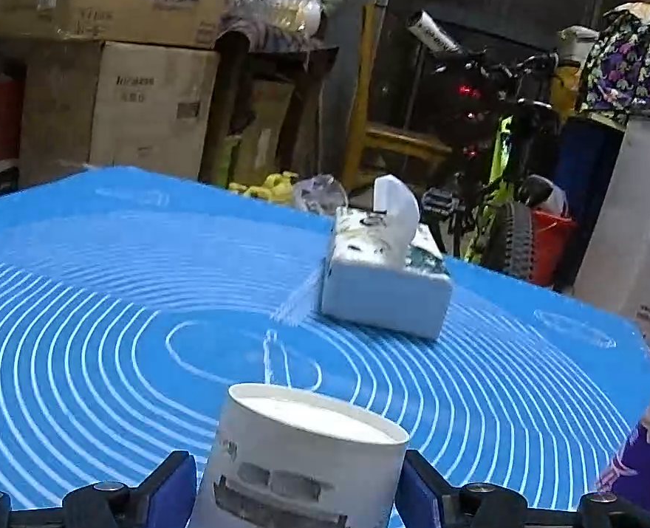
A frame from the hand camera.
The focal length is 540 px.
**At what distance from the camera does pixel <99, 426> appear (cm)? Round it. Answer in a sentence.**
The depth is 23 cm.

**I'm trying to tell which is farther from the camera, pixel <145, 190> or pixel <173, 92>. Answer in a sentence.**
Pixel <173, 92> is more distant.

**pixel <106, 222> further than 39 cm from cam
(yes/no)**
yes

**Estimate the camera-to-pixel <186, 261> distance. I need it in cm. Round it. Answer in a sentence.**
It's 44 cm away.

